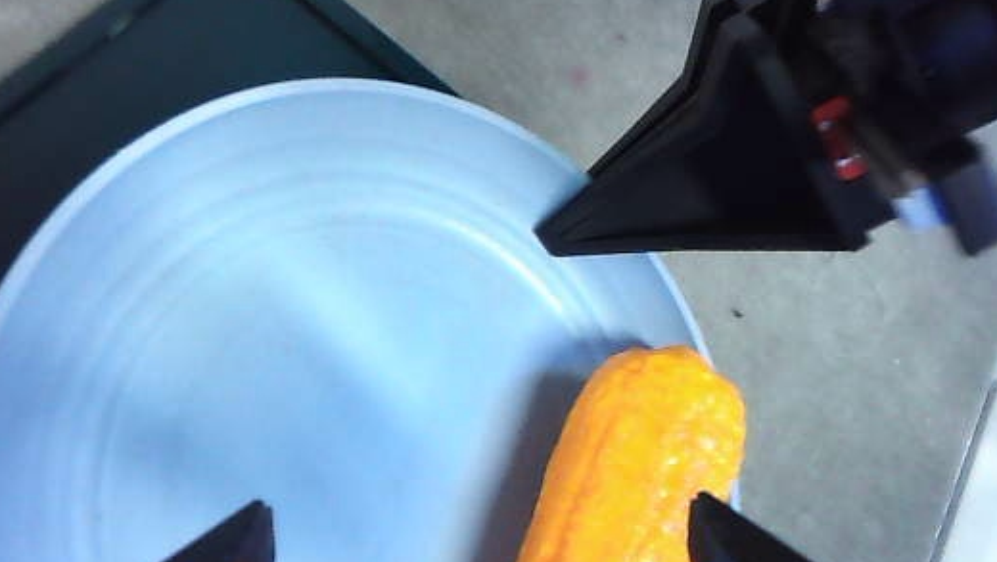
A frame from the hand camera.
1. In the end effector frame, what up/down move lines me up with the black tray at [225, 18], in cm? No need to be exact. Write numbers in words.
six centimetres up
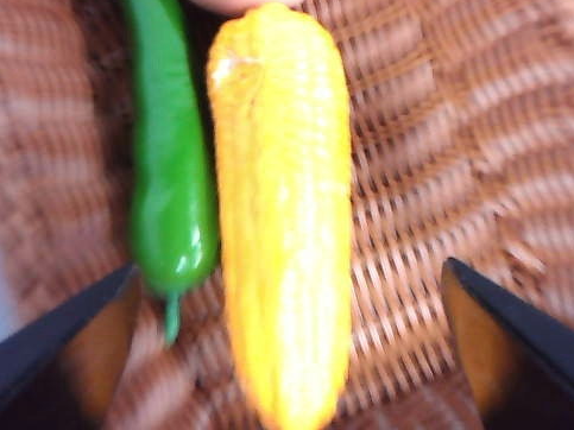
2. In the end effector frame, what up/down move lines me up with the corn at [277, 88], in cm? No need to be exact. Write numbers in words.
three centimetres up
